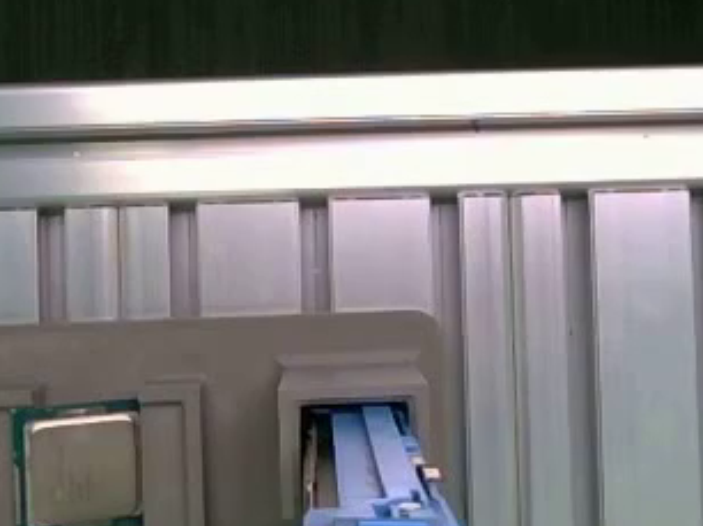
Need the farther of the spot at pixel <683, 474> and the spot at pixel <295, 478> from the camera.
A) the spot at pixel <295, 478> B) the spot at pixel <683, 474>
B
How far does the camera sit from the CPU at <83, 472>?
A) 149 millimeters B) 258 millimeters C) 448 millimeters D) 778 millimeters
B
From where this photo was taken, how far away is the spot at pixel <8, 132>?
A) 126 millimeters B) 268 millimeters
B
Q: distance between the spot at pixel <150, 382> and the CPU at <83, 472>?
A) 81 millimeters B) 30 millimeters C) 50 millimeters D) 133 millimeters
B
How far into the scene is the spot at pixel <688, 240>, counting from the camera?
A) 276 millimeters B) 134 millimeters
A
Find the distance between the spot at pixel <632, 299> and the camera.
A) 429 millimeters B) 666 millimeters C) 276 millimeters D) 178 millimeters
C
